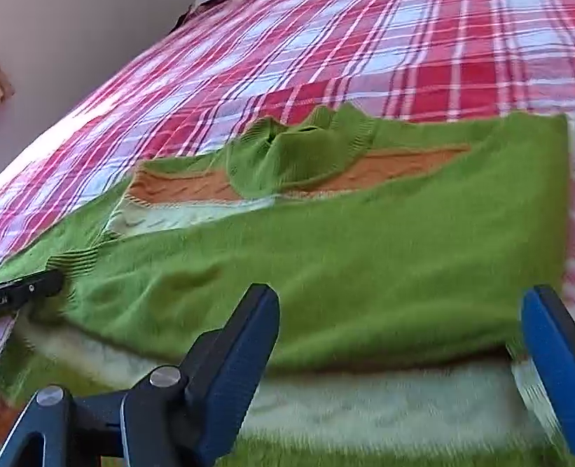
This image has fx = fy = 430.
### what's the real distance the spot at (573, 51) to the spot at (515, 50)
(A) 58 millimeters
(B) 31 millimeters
A

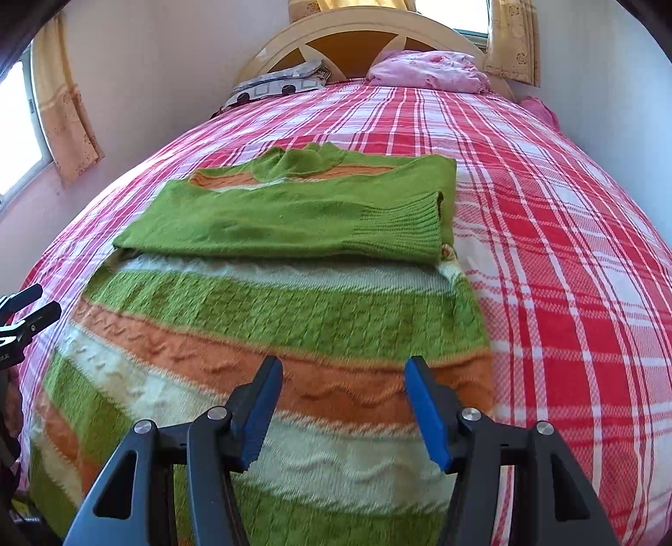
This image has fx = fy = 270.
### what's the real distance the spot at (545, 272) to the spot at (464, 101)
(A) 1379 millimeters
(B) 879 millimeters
B

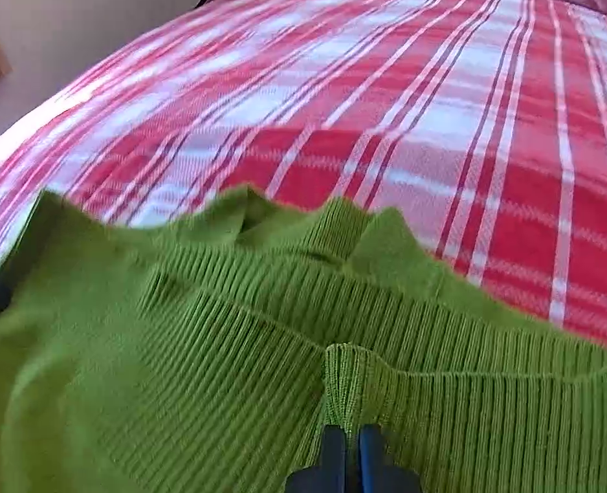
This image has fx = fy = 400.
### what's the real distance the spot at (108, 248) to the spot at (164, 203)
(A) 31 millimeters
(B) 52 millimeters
B

